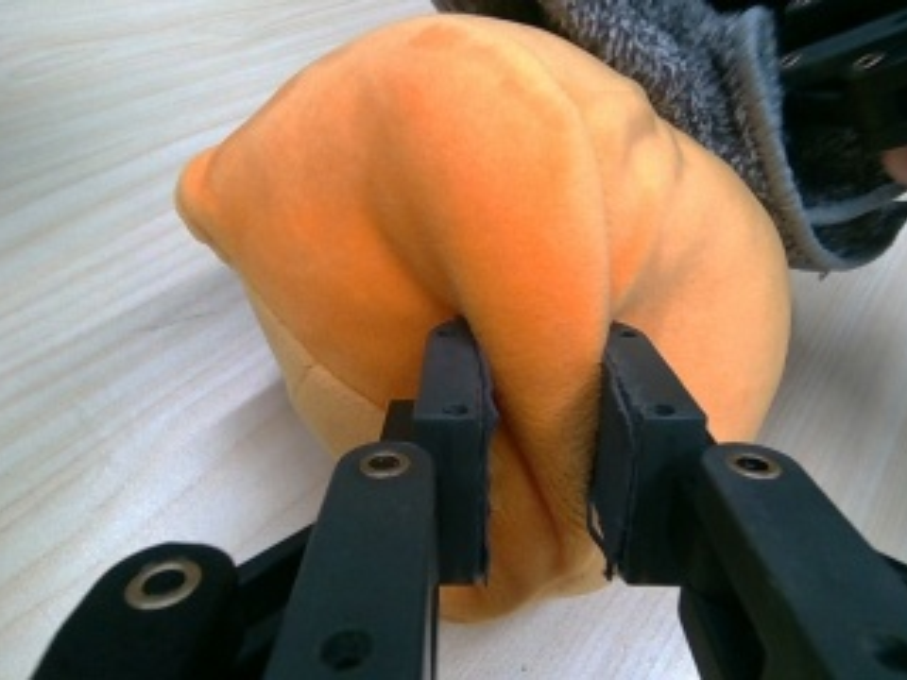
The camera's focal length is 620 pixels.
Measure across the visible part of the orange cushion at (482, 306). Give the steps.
Physical span: about 10.3 cm
Edge pixels: (313, 426), (704, 150)
Span in the image = sqrt((704 - 313)^2 + (426 - 150)^2) = 479 px
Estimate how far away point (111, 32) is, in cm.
25.8
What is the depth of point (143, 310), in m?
0.178
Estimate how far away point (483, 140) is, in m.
0.089
